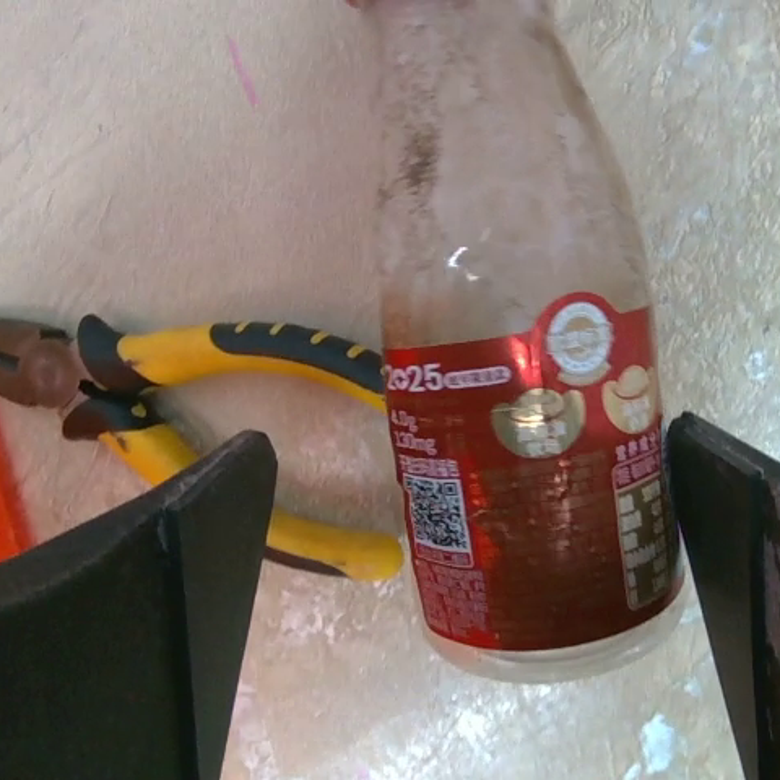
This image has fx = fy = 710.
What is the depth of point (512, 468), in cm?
11.7
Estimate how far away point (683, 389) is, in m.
0.172
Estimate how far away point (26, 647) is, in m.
0.067
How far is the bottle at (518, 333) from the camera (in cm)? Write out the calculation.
Real size ≈ 4.7 cm
Edges: (385, 350), (650, 317)
Size in pixels = √((650 - 385)² + (350 - 317)²) = 267 px
Distance = focal length × real size / size in pixels = 710 × 4.7 / 267 = 12.5 cm
